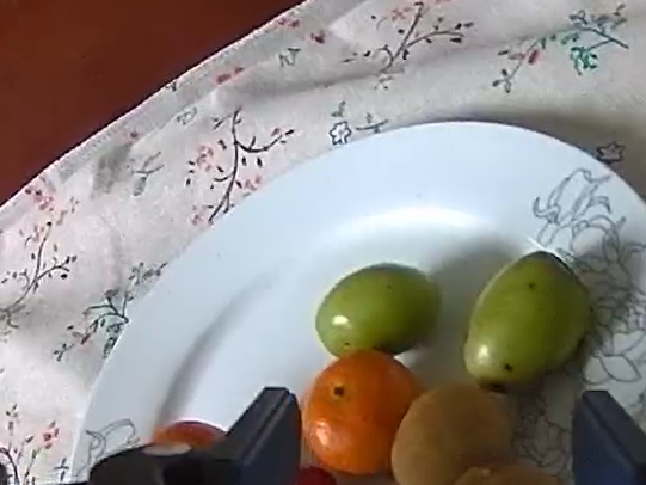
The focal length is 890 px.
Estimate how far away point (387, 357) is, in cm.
22.9
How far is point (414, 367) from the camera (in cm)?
24.7
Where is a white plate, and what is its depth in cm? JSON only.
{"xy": [456, 202], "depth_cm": 27.2}
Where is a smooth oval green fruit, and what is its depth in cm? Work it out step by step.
Pixel: (383, 305)
Edge pixels: (317, 312), (440, 307)
Size in the image = sqrt((440 - 317)**2 + (312 - 307)**2) = 123 px
True size ~ 3.4 cm
Depth = focal length * true size / size in the image = 890 * 3.4 / 123 = 24.6 cm
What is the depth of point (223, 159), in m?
0.349
